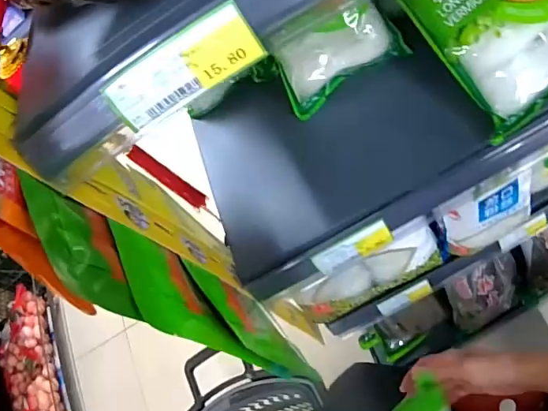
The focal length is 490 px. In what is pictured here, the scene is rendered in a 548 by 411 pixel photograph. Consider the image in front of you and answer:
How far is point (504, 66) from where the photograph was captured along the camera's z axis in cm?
41.8

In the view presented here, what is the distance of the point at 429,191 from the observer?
47.8cm

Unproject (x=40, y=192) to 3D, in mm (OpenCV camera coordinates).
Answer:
(-139, -9, 264)

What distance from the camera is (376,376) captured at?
31.49 inches

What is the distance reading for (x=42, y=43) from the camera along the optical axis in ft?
1.020

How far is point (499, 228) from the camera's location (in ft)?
2.008

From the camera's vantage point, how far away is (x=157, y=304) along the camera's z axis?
1.005 feet

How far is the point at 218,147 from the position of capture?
605mm

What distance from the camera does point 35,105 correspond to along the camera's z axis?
26.7 cm

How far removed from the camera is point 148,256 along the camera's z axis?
0.340m

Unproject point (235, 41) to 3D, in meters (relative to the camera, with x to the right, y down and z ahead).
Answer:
(-0.022, -0.086, 0.246)

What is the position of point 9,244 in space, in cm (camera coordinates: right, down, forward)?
(-14.6, 2.0, 23.8)
